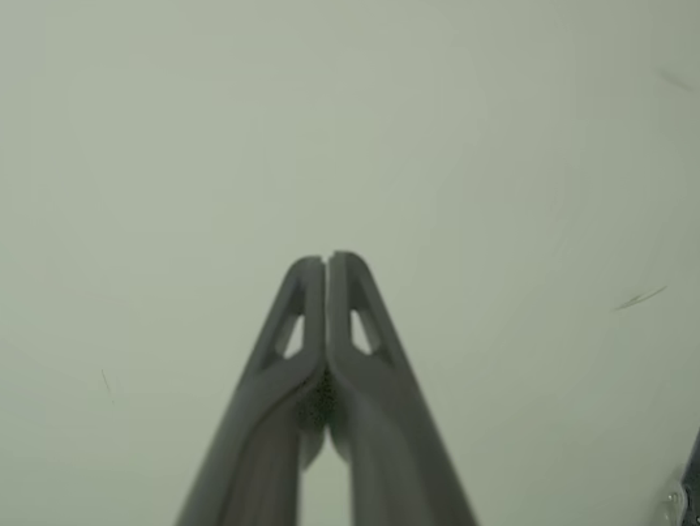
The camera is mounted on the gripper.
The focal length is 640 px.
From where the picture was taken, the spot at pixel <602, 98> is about 74.0 cm away.
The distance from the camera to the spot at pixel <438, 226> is 80.9 cm.
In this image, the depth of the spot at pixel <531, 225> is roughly 81.1 cm.
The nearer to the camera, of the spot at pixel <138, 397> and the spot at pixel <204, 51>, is the spot at pixel <204, 51>.
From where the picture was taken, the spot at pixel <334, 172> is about 77.1 cm away.
